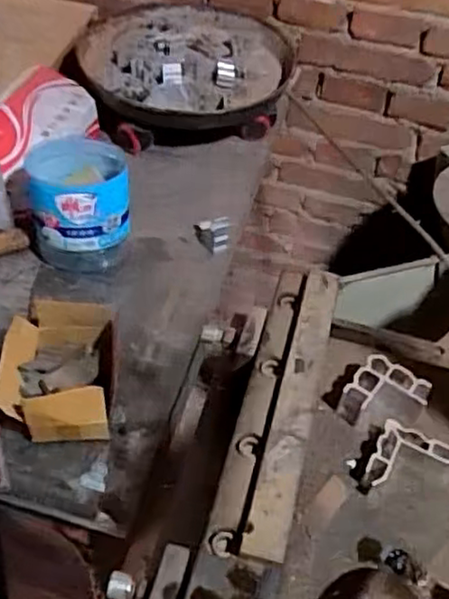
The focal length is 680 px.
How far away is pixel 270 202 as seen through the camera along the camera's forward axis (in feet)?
4.542

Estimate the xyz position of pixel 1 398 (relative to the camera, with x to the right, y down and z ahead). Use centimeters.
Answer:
(-21.7, 9.6, 65.7)

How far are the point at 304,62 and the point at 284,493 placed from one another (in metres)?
0.873

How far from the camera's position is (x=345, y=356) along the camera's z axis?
0.568 meters

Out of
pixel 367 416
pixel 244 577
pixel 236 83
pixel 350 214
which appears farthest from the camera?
pixel 350 214

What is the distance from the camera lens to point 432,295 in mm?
1030

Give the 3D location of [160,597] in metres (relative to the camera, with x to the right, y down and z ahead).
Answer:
(-0.040, 0.187, 0.429)

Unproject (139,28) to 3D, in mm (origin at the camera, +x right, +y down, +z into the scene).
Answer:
(-136, -435, 1071)

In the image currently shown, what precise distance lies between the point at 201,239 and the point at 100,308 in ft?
0.663

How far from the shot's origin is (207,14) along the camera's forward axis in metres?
1.069

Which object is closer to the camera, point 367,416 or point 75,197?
point 367,416

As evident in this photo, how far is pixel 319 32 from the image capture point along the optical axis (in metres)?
1.097

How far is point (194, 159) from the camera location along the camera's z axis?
98.6cm

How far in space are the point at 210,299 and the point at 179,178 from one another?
225 mm

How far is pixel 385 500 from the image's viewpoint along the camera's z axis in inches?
19.36

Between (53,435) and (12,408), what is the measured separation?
5.0 cm

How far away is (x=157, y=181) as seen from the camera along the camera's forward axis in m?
0.959

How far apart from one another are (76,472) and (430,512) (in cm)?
36.2

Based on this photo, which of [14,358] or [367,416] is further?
[14,358]

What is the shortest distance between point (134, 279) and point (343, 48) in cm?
57.2

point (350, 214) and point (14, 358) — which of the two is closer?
point (14, 358)

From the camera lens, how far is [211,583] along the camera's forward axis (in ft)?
1.430

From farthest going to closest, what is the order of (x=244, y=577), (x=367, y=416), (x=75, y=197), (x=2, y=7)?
1. (x=2, y=7)
2. (x=75, y=197)
3. (x=367, y=416)
4. (x=244, y=577)
